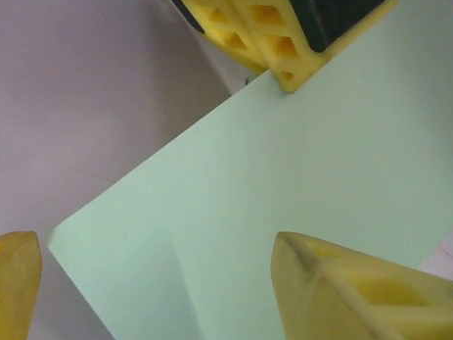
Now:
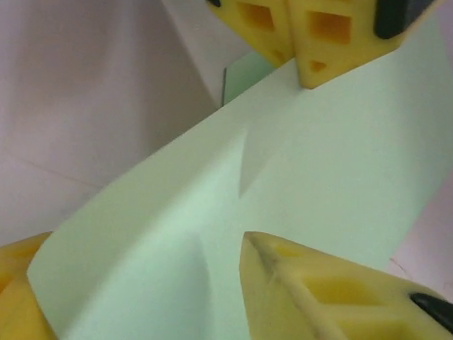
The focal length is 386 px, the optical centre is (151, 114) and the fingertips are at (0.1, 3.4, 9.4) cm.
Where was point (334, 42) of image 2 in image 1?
[290, 56]
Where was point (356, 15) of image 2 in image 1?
[293, 35]
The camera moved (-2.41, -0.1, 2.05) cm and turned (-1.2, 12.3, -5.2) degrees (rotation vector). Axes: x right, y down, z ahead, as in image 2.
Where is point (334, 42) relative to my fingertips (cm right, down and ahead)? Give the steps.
Same point in image 1: (290, 56)
Lens distortion: small
Corrected for the turn = (290, 56) rotated by (1.2, -12.3, 5.2) degrees = (207, 60)
Disparity in x = 207 - 334 = -127 px
Pixels from centre = 207 - 151 = 56 px
Depth = (focal length * move right - pixels from centre * move ahead) / disparity = (386 * (-2.41) - 56 * 2.05) / (-127) = (-930.26 - 114.8) / (-127) = -1045.06 / (-127) = 8.2 cm
Right of the camera = (x - centre x) * depth / focal length = (334 - 151) * 8.2 / 386 = 3.9 cm
Down from the camera = (y - centre y) * depth / focal length = (42 - 114) * 8.2 / 386 = -1.5 cm
From the fingertips = (right, down, depth) - fingertips = (3.9, -1.5, 8.2) - (0.1, 3.4, 9.4) = (3.8, -4.9, -1.2) cm
Between the fingers? no
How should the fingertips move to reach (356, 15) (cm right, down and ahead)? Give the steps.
Same point in image 1: (293, 35)
Lens distortion: small
Corrected for the turn = (293, 35) rotated by (1.2, -12.3, 5.2) degrees = (211, 40)
Disparity in x = 211 - 356 = -145 px
Pixels from centre = 211 - 151 = 60 px
Depth = (focal length * move right - pixels from centre * move ahead) / disparity = (386 * (-2.41) - 60 * 2.05) / (-145) = (-930.26 - 123) / (-145) = -1053.26 / (-145) = 7.3 cm
Right of the camera = (x - centre x) * depth / focal length = (356 - 151) * 7.3 / 386 = 3.9 cm
Down from the camera = (y - centre y) * depth / focal length = (15 - 114) * 7.3 / 386 = -1.9 cm
From the fingertips = (right, down, depth) - fingertips = (3.9, -1.9, 7.3) - (0.1, 3.4, 9.4) = (3.8, -5.3, -2.1) cm
Between the fingers? no
